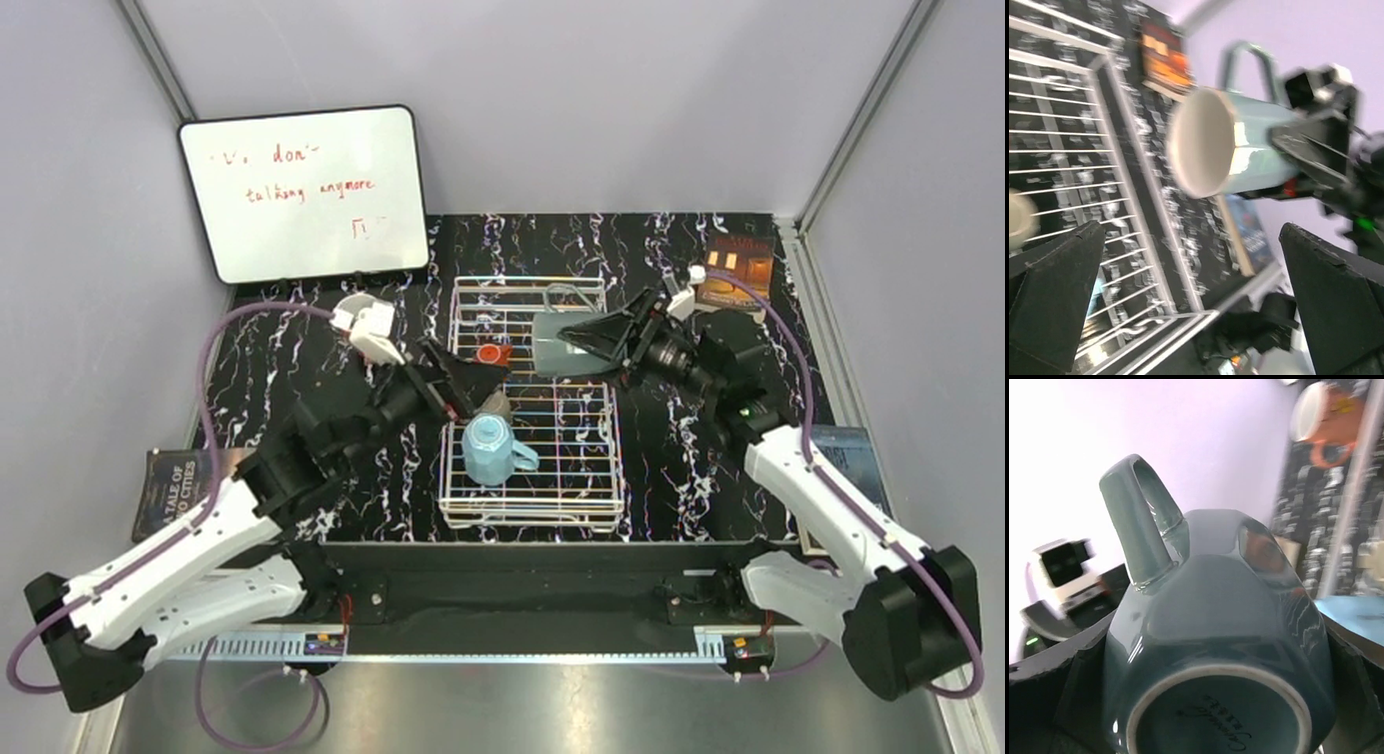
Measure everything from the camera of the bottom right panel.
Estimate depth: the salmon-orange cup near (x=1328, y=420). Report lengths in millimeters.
422

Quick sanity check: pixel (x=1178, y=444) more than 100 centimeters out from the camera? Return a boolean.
False

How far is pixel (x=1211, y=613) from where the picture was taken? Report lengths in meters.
0.079

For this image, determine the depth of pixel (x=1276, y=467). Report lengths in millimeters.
781

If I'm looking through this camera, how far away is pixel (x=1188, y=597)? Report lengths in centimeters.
8.6

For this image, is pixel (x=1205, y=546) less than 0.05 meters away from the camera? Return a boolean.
False

